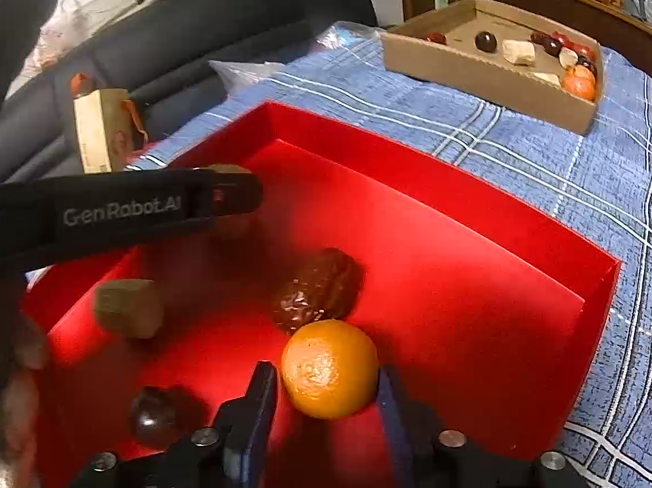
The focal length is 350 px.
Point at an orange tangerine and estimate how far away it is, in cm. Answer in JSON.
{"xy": [329, 369], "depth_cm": 11.0}
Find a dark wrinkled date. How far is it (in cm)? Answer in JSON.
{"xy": [319, 288], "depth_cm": 13.9}
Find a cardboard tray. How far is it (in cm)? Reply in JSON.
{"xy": [475, 69], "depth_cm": 22.7}
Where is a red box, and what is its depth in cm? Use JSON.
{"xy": [497, 220], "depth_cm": 15.0}
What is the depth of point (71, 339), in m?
0.164
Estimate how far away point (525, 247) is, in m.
0.147
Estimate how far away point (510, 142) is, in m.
0.207
